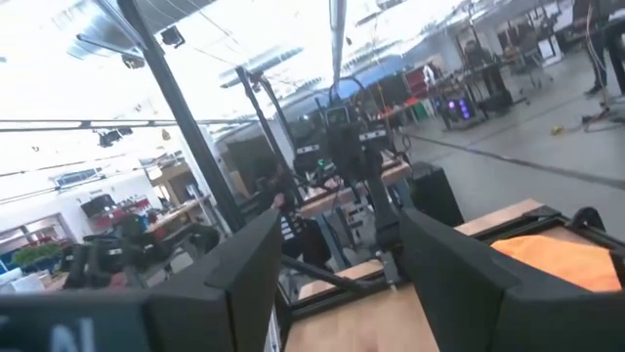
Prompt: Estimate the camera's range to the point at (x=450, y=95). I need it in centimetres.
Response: 426.5 centimetres, roughly.

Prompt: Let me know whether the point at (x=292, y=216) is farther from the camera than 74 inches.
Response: Yes.

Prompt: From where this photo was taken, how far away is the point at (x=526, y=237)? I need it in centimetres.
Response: Estimated at 66.8 centimetres.

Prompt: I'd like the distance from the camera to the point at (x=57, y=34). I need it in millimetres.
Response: 2511 millimetres, roughly.

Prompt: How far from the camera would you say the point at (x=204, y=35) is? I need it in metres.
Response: Its depth is about 3.645 metres.

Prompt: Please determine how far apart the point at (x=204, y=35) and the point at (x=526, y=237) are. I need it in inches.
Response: Best guess: 151.8 inches.

